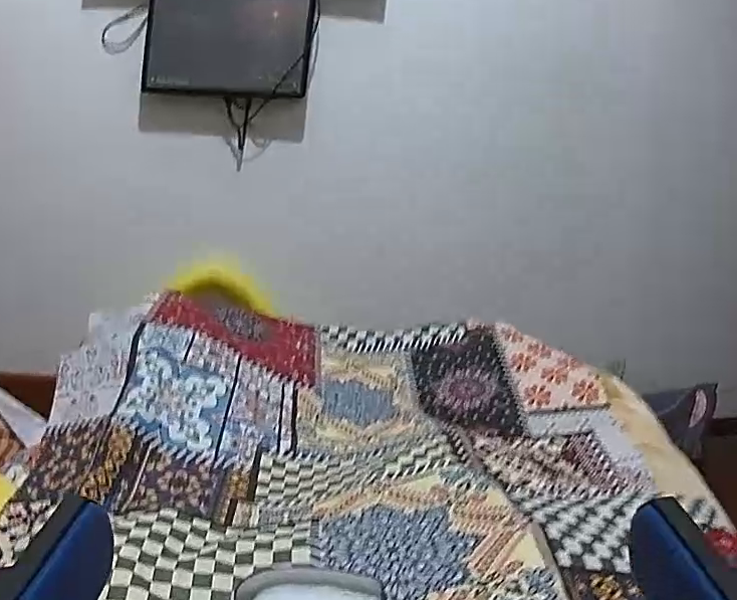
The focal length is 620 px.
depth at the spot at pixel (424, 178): 1.58 meters
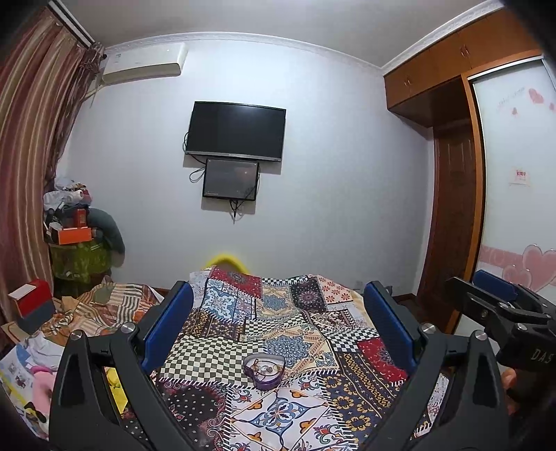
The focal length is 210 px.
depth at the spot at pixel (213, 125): 1.44 meters
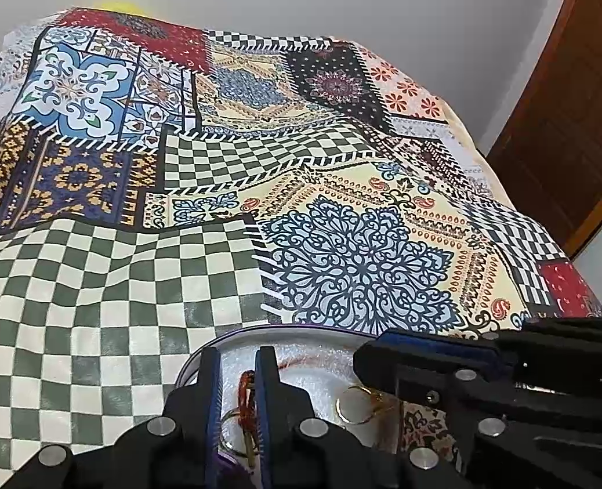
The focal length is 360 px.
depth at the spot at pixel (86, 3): 0.81 meters
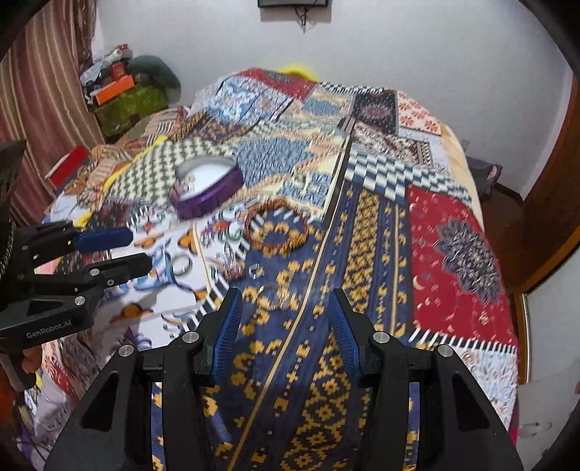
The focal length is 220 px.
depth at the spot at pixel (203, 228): 0.21 meters
